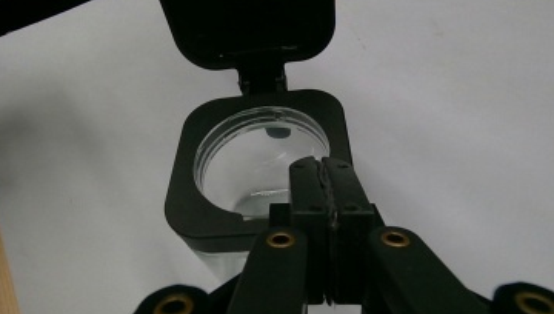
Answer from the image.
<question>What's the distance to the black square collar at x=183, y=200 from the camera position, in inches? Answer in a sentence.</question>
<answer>Along the camera's viewing axis, the black square collar at x=183, y=200 is 5.0in out.</answer>
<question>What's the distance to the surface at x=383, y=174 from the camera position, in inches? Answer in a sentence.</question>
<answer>Along the camera's viewing axis, the surface at x=383, y=174 is 8.6in out.</answer>
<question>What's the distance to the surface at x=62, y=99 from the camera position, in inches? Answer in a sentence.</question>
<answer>Along the camera's viewing axis, the surface at x=62, y=99 is 12.2in out.</answer>
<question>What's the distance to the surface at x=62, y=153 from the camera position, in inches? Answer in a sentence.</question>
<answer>Along the camera's viewing axis, the surface at x=62, y=153 is 10.5in out.</answer>
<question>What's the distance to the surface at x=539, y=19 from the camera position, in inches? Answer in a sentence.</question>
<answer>Along the camera's viewing axis, the surface at x=539, y=19 is 11.9in out.</answer>
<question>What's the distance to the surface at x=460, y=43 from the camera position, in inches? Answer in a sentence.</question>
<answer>Along the camera's viewing axis, the surface at x=460, y=43 is 11.5in out.</answer>
